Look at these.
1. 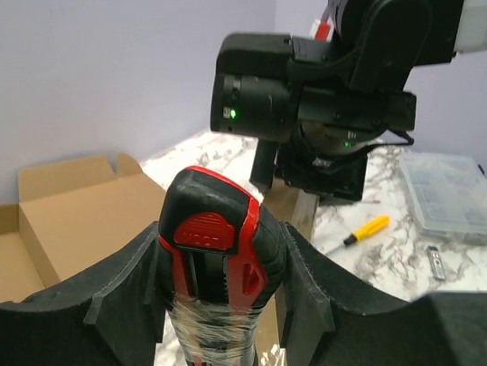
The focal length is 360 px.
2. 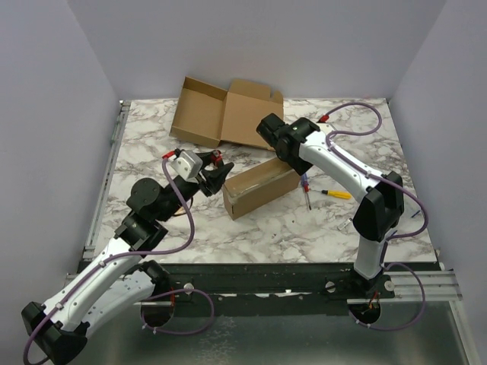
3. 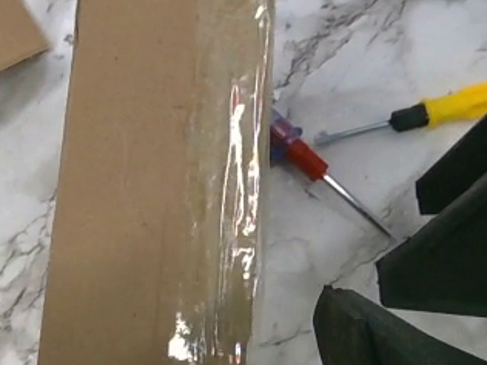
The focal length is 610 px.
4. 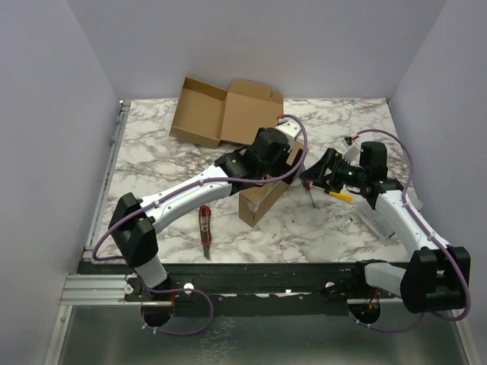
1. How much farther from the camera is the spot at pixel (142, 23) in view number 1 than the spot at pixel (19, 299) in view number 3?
326 mm
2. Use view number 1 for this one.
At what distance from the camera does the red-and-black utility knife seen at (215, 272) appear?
Around 109 mm
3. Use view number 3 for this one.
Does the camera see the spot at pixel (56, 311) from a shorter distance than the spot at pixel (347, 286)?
Yes
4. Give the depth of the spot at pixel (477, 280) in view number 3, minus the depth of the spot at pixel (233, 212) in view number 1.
65 mm
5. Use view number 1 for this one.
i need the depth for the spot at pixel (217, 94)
Around 240 mm
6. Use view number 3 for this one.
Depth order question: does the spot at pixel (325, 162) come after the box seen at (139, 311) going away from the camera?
Yes
